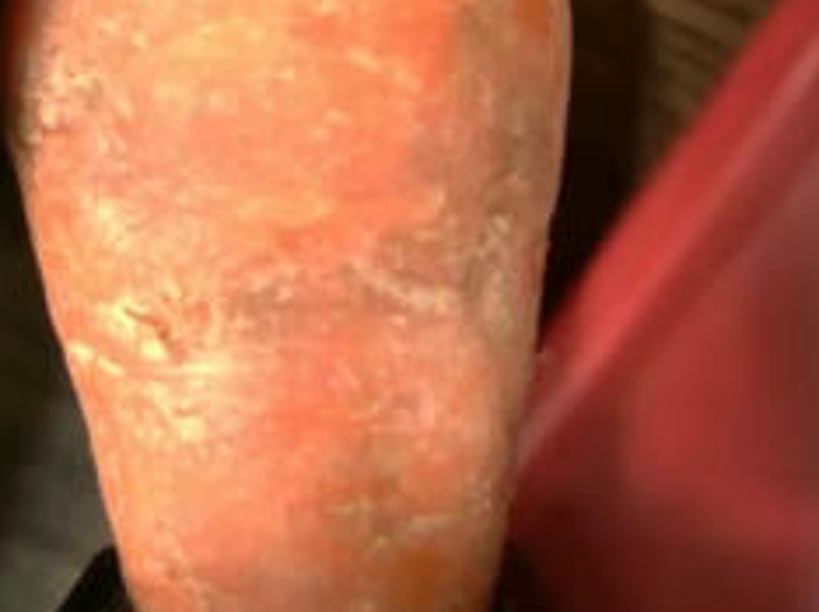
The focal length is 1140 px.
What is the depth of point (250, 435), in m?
0.075
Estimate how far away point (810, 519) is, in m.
0.116
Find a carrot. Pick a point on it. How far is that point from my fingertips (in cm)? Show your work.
Where the fingertips would meet: at (312, 603), depth ≈ 9.5 cm
Carrot: at (288, 36), depth ≈ 7.0 cm
Ahead = object depth − fingertip depth = 7.0 − 9.5 = -2.5 cm
Right of the fingertips ≈ -0.1 cm
Down from the fingertips ≈ -4.4 cm
Straight-line distance = √(ahead² + right² + down²) = √((-2.5)² + (-0.1)² + (-4.4)²) = 5.1 cm
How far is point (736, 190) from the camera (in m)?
0.102
